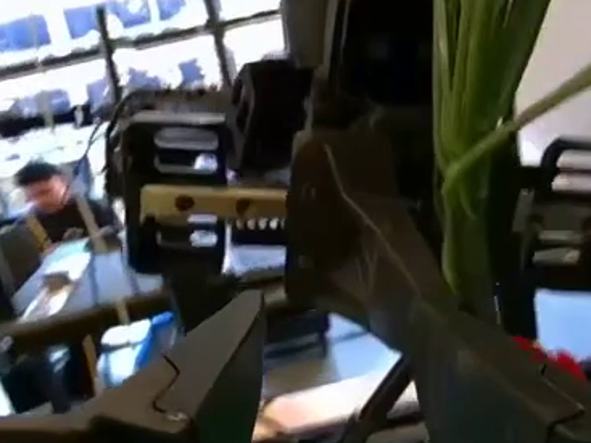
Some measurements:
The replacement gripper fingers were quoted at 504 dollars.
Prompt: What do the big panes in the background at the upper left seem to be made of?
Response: They seem to be made of glass, with bright light coming through.

Prompt: Say the depth of the spot at (81, 252).
Response: About 1.27 m from the camera.

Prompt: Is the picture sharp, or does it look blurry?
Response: It looks blurry, with soft edges and little fine detail.

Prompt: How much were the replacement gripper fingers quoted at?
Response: 504 dollars

Prompt: i need the depth for the stalks at pixel (482, 116)
Response: 0.11 m.

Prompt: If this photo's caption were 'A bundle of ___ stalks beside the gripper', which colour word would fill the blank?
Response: Green

Prompt: Check if the spot at (356, 405) is closer to camera than the spot at (31, 37).
Response: Yes

Prompt: Estimate the distance between the camera and the spot at (181, 0).
Response: 3.25 m, roughly.

